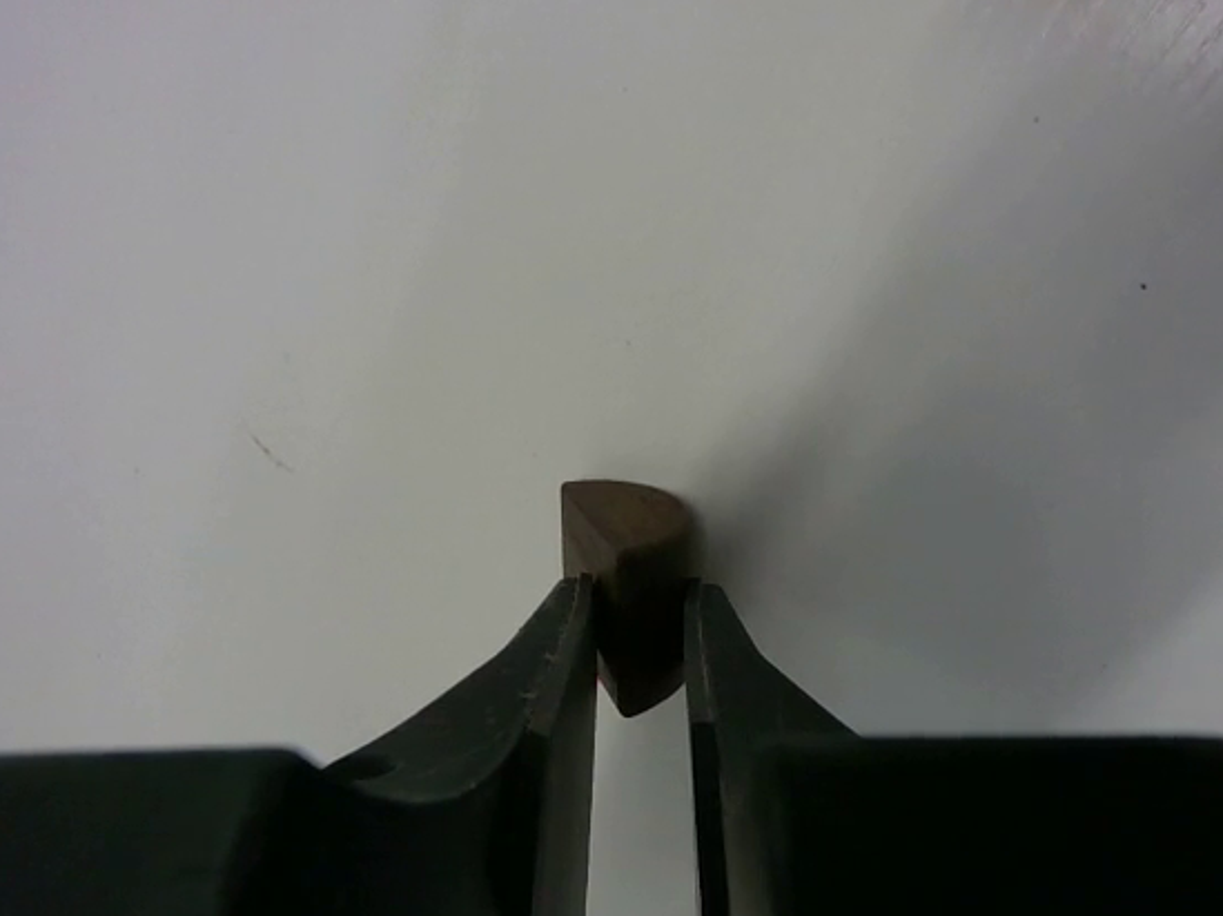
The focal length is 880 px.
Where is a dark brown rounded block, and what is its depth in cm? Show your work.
Location: (627, 533)
Edge pixels: (630, 484), (630, 714)
Size in the image = 714 - 484 = 230 px
Physical size ≈ 4.0 cm
Distance = focal length * physical size / size in the image = 880 * 4.0 / 230 = 15.3 cm
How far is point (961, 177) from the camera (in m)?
0.119
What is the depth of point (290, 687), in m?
0.232
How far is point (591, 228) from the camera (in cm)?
14.8
